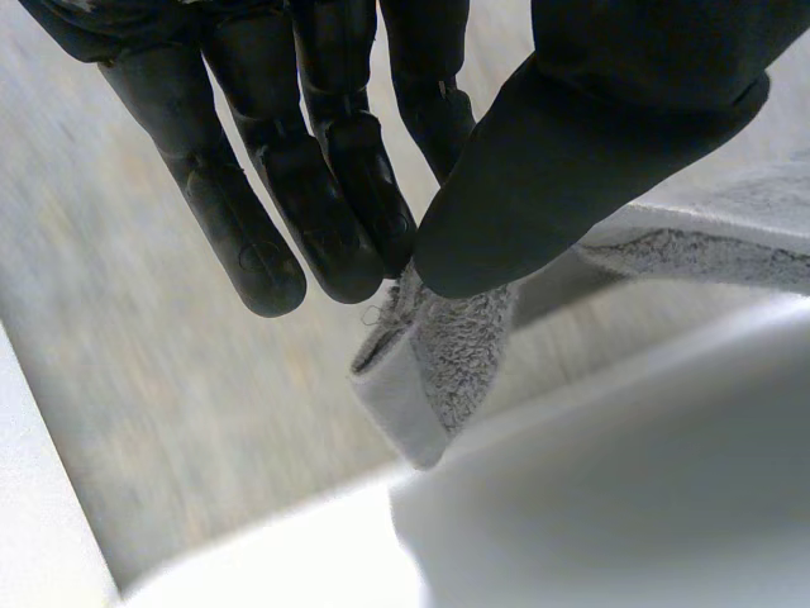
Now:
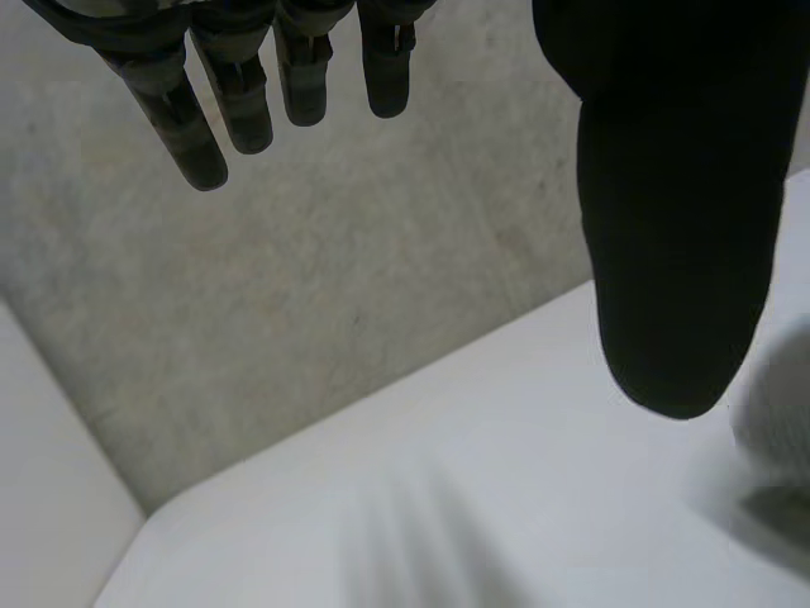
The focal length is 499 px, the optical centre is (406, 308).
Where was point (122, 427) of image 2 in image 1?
[110, 480]
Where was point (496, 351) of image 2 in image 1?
[557, 427]
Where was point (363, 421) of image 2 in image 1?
[401, 497]
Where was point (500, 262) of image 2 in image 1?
[559, 327]
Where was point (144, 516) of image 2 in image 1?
[120, 595]
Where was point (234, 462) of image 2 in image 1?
[237, 535]
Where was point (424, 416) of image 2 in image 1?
[480, 498]
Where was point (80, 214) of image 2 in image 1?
[103, 229]
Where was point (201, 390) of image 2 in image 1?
[211, 444]
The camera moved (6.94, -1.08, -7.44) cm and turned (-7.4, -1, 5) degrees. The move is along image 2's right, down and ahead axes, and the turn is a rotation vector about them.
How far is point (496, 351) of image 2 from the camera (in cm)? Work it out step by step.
Match in image 1: (557, 427)
Lens distortion: small
With the camera's turn undone = (557, 427) rotated by (7.4, 1, -5) degrees = (570, 347)
Parallax in x = 570 - 496 = 74 px
Pixels from centre = 570 - 406 = 164 px
Depth = (focal length * move right - pixels from centre * move ahead) / parallax = (499 * 6.94 - 164 * (-7.44)) / 74 = (3463.06 - (-1220.16)) / 74 = 4683.22 / 74 = 63.3 cm
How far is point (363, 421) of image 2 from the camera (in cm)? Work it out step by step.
Match in image 1: (401, 497)
Lens distortion: small
With the camera's turn undone = (401, 497) rotated by (7.4, 1, -5) degrees = (423, 426)
Parallax in x = 423 - 363 = 60 px
Pixels from centre = 423 - 406 = 17 px
Depth = (focal length * move right - pixels from centre * move ahead) / parallax = (499 * 6.94 - 17 * (-7.44)) / 60 = (3463.06 - (-126.48)) / 60 = 3589.54 / 60 = 59.8 cm
